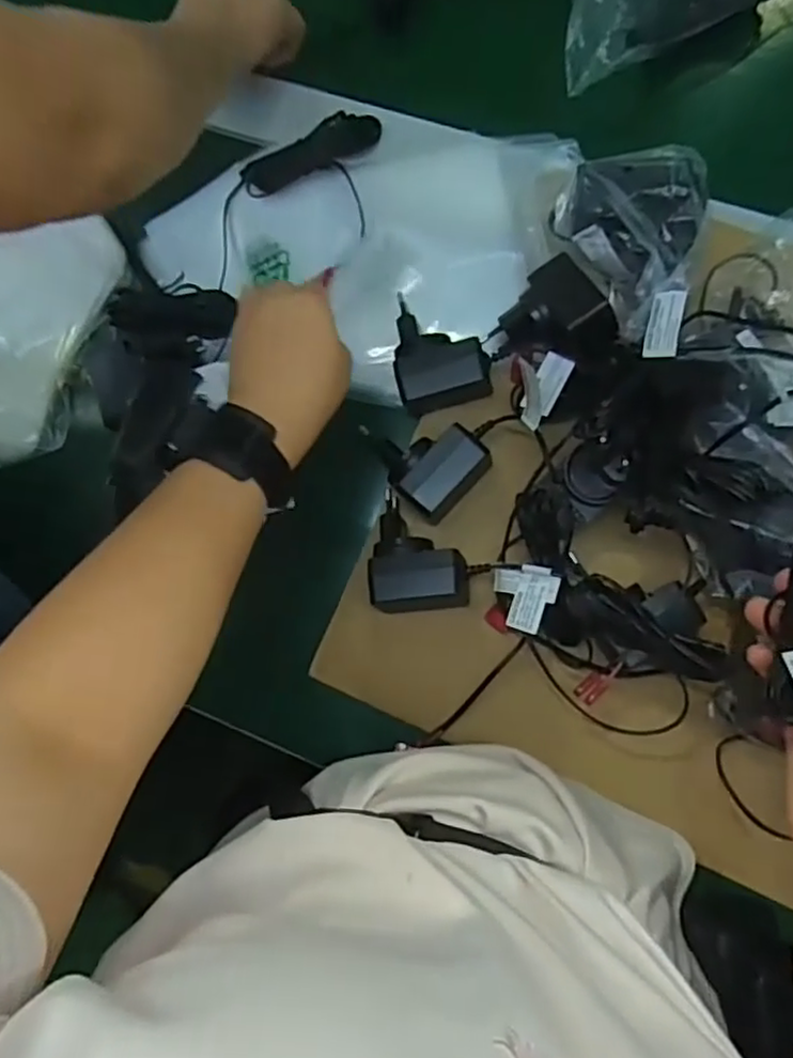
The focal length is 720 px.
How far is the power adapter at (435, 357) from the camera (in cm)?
48.0
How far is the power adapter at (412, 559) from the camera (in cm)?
46.8
